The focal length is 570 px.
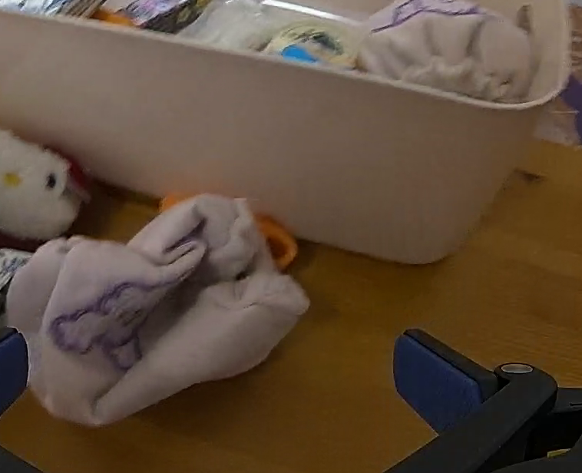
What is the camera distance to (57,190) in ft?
0.74

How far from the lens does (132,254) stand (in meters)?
0.18

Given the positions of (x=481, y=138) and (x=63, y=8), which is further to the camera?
(x=63, y=8)

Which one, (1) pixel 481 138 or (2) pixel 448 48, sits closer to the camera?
(1) pixel 481 138

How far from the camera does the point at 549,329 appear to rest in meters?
0.25

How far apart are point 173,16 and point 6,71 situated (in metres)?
0.14

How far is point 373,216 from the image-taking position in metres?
0.23

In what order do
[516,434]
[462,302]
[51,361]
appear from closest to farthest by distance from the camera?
1. [516,434]
2. [51,361]
3. [462,302]

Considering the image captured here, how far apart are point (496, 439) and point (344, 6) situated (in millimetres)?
329

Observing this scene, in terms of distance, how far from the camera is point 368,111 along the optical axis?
0.578 ft

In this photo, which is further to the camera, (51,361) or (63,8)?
(63,8)

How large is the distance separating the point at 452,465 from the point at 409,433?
16.4 centimetres

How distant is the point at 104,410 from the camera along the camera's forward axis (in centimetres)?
17.7

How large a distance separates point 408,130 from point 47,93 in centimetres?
14.0

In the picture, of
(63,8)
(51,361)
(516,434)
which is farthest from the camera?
(63,8)

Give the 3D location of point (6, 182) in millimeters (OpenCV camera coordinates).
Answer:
(-115, -21, 214)

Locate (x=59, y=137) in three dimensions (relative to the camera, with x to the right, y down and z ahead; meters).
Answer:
(-0.102, -0.043, 0.239)

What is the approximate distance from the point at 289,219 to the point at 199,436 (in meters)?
0.10

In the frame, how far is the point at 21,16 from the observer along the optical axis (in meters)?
0.18

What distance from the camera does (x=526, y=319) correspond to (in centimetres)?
25.5

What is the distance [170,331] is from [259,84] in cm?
8.6

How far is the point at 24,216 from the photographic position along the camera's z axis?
8.49 inches

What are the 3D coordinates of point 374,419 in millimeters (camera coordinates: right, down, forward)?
(35, 74, 224)
